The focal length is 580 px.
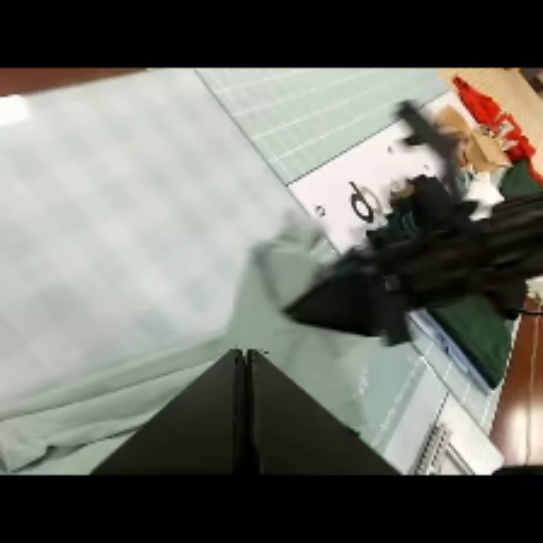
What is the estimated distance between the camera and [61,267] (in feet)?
2.00

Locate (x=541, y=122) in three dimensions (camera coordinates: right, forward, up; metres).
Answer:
(1.147, 2.313, 0.630)

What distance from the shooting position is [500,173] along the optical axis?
1.67m

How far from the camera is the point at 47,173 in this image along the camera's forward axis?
0.66m

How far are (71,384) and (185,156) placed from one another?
400 mm

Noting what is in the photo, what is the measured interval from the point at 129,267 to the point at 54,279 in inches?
3.73

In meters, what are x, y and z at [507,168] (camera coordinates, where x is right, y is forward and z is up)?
(0.762, 1.741, 0.336)

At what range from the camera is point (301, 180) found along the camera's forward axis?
39.40 inches

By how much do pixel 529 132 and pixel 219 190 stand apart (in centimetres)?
172.3

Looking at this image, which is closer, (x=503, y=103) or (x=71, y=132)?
(x=71, y=132)

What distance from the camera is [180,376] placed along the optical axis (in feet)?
2.09

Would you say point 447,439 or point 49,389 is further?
point 447,439

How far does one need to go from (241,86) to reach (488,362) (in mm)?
652

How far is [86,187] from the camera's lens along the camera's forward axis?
686 millimetres

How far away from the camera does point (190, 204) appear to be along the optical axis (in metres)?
0.79

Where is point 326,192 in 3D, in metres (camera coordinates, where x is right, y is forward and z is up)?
(0.129, 1.030, 0.156)

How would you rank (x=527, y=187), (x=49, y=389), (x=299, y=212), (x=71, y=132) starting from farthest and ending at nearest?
(x=527, y=187) > (x=299, y=212) > (x=71, y=132) > (x=49, y=389)

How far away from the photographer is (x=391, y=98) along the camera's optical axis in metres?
1.46

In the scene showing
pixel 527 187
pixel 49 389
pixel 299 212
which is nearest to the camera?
pixel 49 389

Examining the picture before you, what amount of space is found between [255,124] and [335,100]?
0.33 meters

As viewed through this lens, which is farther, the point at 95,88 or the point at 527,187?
the point at 527,187

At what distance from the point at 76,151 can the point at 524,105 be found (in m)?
2.12

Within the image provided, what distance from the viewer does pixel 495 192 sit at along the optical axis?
1.42 m
